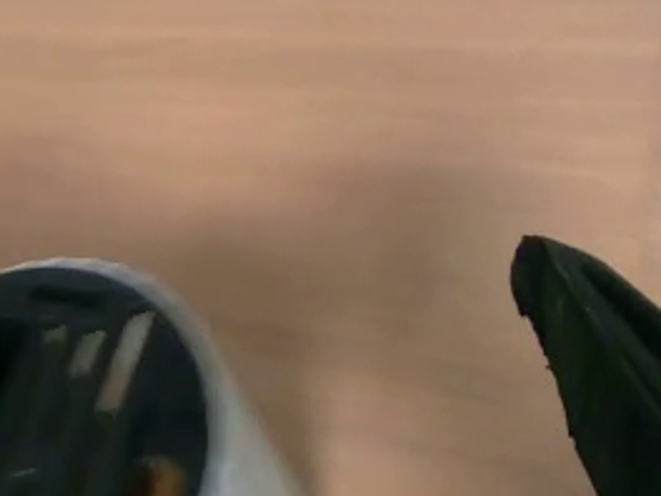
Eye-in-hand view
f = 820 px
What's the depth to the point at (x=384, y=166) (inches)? Roughly 21.7 inches
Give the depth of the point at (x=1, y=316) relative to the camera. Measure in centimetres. Roughly 27.1 centimetres
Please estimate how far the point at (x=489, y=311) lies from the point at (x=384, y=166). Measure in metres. Roughly 0.126 metres
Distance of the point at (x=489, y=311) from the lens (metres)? Roughly 0.477 metres
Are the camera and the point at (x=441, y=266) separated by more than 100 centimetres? No
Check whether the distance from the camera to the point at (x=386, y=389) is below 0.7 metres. Yes
